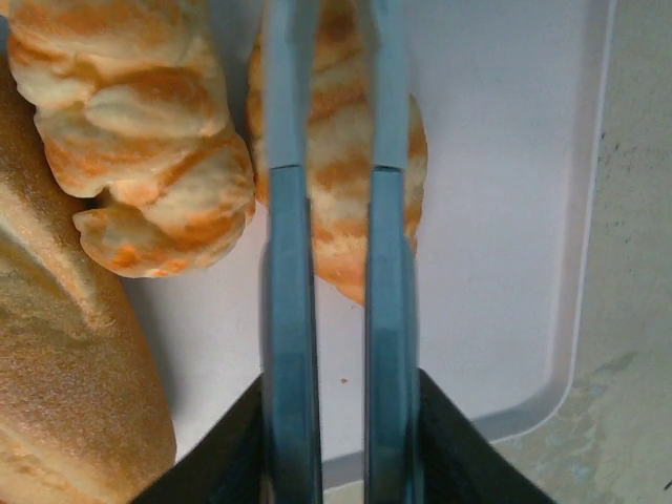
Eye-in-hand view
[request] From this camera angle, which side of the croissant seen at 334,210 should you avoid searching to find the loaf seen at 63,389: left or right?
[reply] right
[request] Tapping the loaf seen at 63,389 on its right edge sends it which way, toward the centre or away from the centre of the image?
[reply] away from the centre
